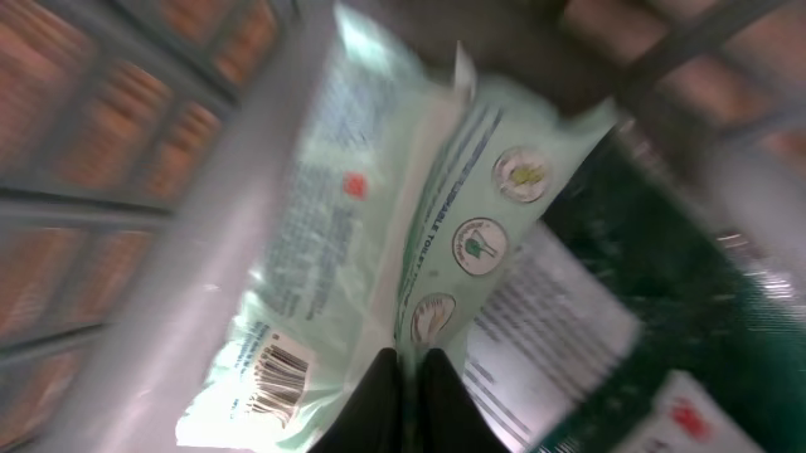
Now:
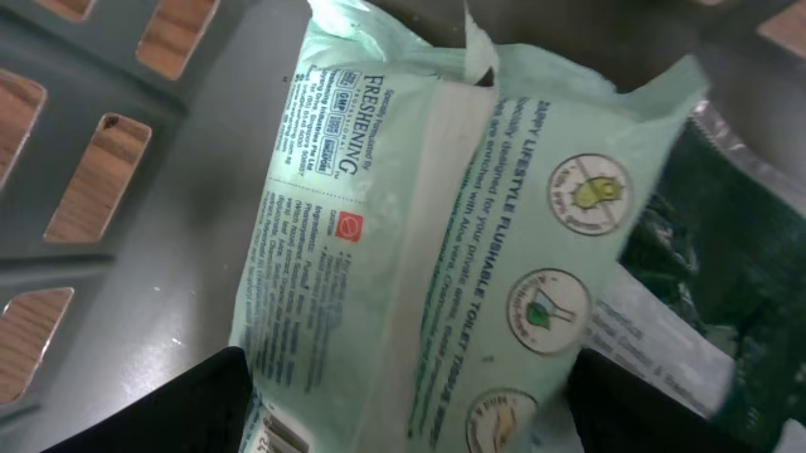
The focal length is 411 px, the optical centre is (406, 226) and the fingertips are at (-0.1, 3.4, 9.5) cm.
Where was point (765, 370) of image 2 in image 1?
[663, 333]
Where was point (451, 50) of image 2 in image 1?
[443, 69]
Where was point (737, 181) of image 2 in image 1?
[648, 189]
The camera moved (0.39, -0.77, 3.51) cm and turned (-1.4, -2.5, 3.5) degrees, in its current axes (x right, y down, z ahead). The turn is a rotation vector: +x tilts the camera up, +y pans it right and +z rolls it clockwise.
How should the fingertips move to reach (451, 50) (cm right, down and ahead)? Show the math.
Same point in image 1: (443, 69)
Lens distortion: small
Without the rotation = (443, 69) rotated by (1.4, 2.5, -3.5) degrees = (451, 54)
Disparity in y = 54 - 50 = 4 px, too small to triangulate
Depth: about 8.6 cm
Right of the camera = (x - centre x) * depth / focal length = (451 - 406) * 8.6 / 411 = 0.9 cm
Down from the camera = (y - centre y) * depth / focal length = (50 - 226) * 8.6 / 411 = -3.7 cm
From the fingertips = (right, down, depth) - fingertips = (0.9, -3.7, 8.6) - (-0.1, 3.4, 9.5) = (1.0, -7.1, -0.9) cm
Between the fingers? no
